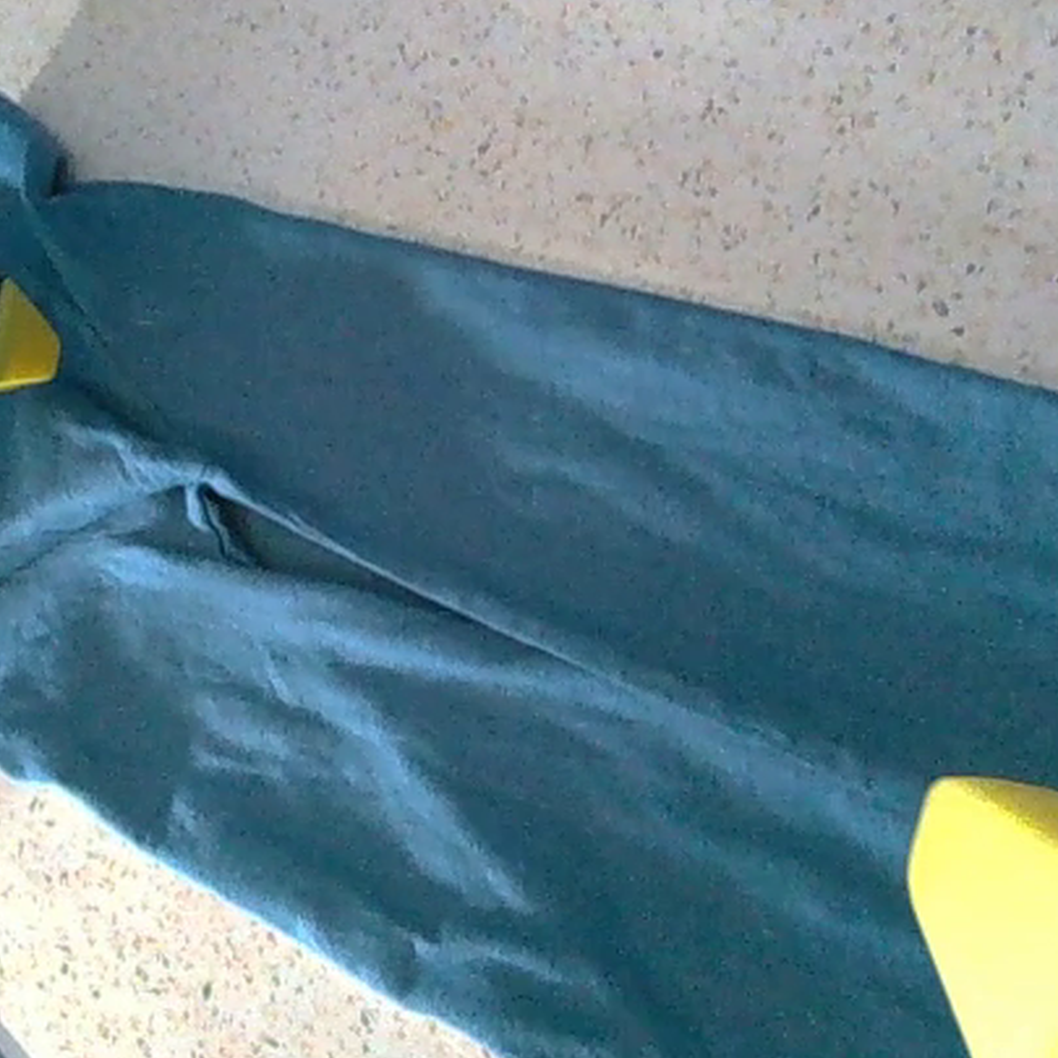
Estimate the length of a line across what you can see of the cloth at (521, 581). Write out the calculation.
Actual size ≈ 21.7 cm
Edges: (407, 1004), (602, 288)
Size in the image = sqrt((602 - 407)^2 + (1004 - 288)^2) = 742 px
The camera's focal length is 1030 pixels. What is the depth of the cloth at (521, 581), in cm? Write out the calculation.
Distance from the camera = focal length * actual size / size in the image = 1030 * 21.7 / 742 = 30.1 cm
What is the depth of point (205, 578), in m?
0.361
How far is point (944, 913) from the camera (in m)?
0.089
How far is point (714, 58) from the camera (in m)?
0.316
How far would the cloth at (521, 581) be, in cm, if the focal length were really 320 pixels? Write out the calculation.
Distance from the camera = focal length * actual size / size in the image = 320 * 21.7 / 742 = 9.4 cm
